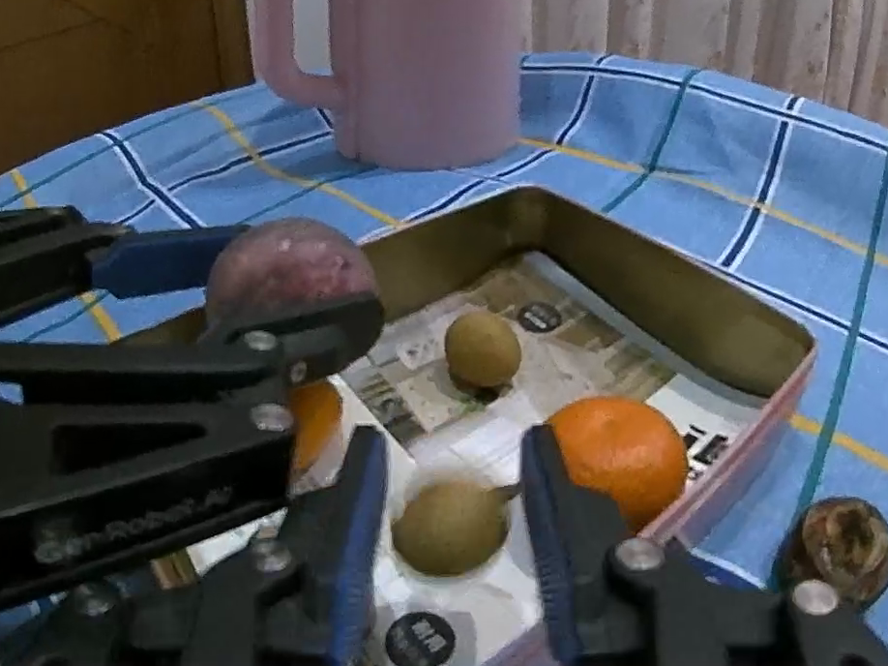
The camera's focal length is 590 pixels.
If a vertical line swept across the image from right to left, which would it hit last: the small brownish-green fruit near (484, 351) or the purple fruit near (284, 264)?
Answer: the purple fruit
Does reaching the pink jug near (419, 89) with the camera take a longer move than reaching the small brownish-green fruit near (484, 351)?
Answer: yes
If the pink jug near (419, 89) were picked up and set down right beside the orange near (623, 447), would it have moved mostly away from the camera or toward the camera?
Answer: toward the camera
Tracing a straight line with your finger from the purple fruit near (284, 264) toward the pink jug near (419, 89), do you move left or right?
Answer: right
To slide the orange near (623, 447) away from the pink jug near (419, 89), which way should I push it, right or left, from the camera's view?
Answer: right
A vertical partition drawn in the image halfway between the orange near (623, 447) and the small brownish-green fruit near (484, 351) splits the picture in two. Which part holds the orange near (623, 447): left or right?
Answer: right
